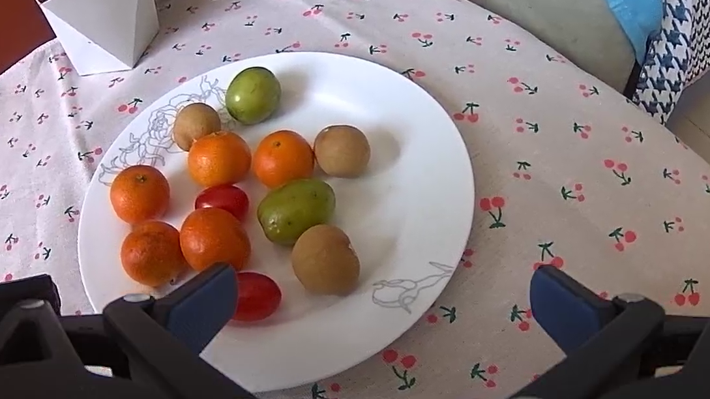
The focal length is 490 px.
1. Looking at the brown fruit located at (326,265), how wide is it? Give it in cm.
around 2.6cm
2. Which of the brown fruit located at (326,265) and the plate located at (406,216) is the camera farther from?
the plate
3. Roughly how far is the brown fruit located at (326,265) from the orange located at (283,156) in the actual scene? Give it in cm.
around 6.2cm
